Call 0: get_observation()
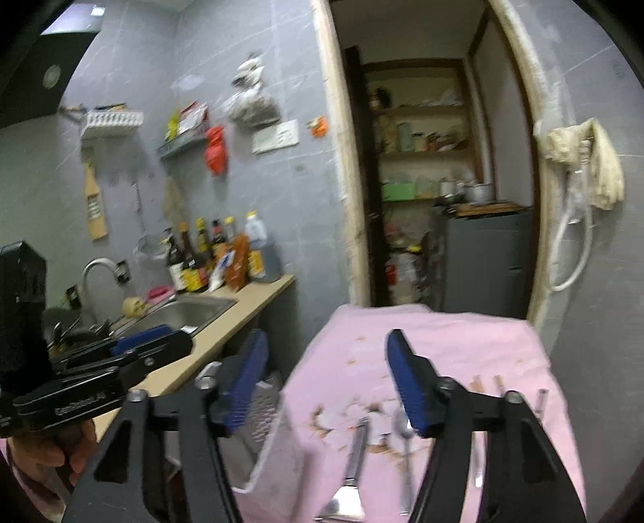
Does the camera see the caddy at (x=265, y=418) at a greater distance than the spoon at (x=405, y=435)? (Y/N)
N
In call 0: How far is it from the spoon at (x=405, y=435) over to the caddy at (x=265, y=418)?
The spoon at (x=405, y=435) and the caddy at (x=265, y=418) are 8.0 inches apart.
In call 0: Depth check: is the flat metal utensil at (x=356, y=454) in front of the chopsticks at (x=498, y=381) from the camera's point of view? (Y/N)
Y
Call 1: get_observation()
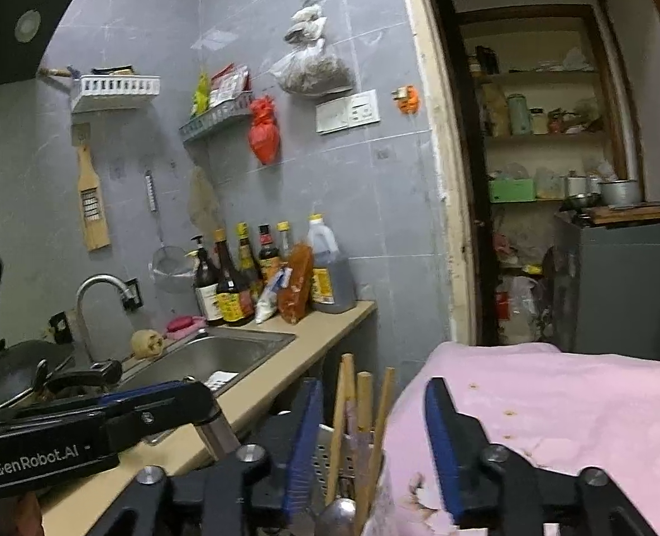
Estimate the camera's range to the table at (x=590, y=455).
Judging by eye, the table at (x=590, y=455) is 10.3 inches from the camera.
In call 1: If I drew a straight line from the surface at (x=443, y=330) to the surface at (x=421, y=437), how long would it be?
Between the surface at (x=443, y=330) and the surface at (x=421, y=437), the distance is 19.7 inches.
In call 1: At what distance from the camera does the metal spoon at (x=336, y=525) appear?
Seen from the camera, the metal spoon at (x=336, y=525) lies at a depth of 7.2 inches.
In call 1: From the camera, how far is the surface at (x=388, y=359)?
From where the picture was taken, the surface at (x=388, y=359) is about 37.1 inches away.
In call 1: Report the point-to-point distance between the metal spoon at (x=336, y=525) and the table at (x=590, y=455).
The distance of the metal spoon at (x=336, y=525) from the table at (x=590, y=455) is about 12.0 inches.
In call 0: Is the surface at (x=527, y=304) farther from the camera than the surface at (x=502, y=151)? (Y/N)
N
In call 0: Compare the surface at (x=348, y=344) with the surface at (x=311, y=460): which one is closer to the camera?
In the depth comparison of the surface at (x=348, y=344) and the surface at (x=311, y=460), the closer one is the surface at (x=311, y=460).
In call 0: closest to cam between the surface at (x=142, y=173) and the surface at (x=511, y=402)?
Looking at the surface at (x=142, y=173) and the surface at (x=511, y=402), the camera sits closer to the surface at (x=511, y=402).
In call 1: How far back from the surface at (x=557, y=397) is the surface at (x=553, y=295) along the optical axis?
Compared with the surface at (x=557, y=397), the surface at (x=553, y=295) is farther from the lens by 40.2 inches.
